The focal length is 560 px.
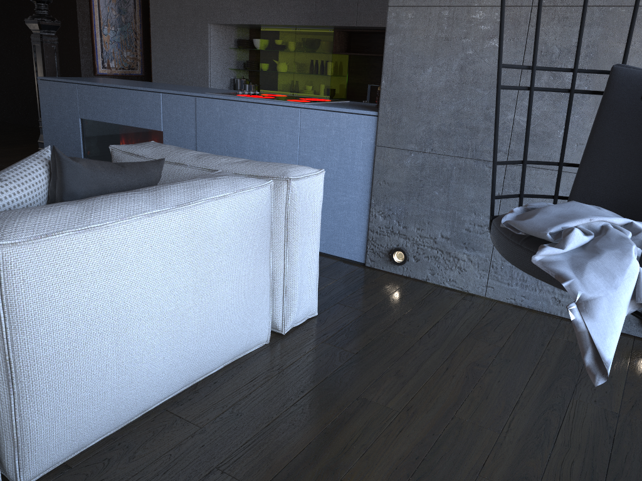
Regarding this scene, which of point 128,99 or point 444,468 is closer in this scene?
point 444,468

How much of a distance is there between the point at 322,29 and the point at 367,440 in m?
5.04

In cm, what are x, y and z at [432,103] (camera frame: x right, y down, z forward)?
(54, -68, 267)

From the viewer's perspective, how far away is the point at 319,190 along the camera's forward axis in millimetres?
2240

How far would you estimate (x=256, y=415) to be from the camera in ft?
5.71

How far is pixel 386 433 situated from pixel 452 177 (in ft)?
4.68

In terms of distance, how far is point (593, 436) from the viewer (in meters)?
1.74

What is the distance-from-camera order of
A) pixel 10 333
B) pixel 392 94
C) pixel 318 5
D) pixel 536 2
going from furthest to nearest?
pixel 318 5
pixel 392 94
pixel 536 2
pixel 10 333

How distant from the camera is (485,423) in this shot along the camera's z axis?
177 centimetres

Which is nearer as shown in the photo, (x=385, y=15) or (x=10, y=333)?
(x=10, y=333)

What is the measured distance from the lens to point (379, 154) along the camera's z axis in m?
2.88

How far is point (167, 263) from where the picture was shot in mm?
1605

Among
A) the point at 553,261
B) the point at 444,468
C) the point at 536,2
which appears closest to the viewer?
the point at 553,261

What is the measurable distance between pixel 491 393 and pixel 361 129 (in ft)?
5.05

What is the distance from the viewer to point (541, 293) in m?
2.60

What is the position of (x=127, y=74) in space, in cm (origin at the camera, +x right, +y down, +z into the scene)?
(-258, -226, 742)

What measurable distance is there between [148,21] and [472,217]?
6476 millimetres

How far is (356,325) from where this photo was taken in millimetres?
2388

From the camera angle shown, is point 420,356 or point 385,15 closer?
point 420,356

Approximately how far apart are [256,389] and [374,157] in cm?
148

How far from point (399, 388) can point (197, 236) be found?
2.84ft

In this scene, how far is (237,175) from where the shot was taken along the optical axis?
2001 millimetres

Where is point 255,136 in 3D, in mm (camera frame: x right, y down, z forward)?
(-390, -638, 3305)
